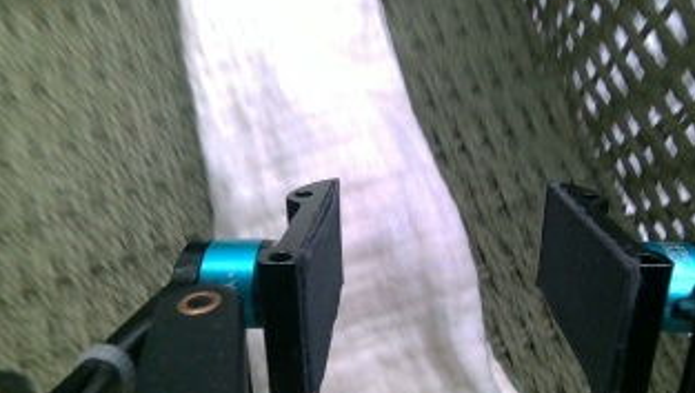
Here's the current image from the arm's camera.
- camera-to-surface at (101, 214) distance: 0.177 meters
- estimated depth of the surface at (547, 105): 0.187 meters
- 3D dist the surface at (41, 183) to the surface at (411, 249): 0.132 meters
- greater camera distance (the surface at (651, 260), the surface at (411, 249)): the surface at (411, 249)
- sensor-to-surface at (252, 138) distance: 0.178 meters
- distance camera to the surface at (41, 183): 0.179 meters
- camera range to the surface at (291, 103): 0.180 meters
